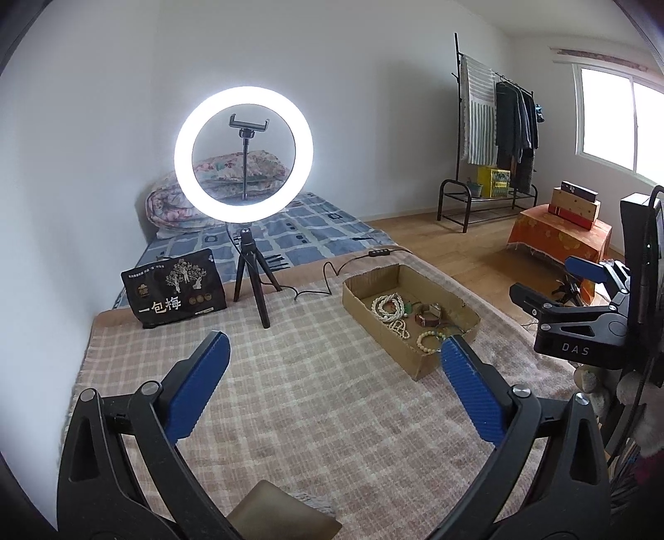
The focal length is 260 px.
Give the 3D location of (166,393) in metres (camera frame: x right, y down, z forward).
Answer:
(-0.056, 0.045, 0.064)

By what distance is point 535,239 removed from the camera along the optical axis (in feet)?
4.30

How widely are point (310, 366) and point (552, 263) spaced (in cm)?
174.7

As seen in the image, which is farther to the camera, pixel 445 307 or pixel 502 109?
pixel 502 109

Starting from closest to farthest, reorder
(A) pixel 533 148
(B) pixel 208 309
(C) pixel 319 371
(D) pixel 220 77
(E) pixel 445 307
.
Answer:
(C) pixel 319 371, (E) pixel 445 307, (B) pixel 208 309, (D) pixel 220 77, (A) pixel 533 148

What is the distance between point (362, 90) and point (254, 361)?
6.206 ft

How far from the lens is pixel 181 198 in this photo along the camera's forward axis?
100.3cm

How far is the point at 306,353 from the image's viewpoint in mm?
441

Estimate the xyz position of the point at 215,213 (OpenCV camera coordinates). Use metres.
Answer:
(-0.220, -0.090, 0.438)

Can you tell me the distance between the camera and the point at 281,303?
1.897 ft

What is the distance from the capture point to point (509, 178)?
1935 millimetres

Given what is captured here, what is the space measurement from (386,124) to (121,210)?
1849mm

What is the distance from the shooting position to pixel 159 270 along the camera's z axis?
0.47 metres

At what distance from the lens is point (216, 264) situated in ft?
2.60

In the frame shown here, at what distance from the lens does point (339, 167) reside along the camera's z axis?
1.79 metres

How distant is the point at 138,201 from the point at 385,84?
73.10 inches

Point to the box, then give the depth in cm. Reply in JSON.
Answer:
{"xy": [388, 335], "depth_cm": 40.8}

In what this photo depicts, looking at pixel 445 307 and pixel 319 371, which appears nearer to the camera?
pixel 319 371
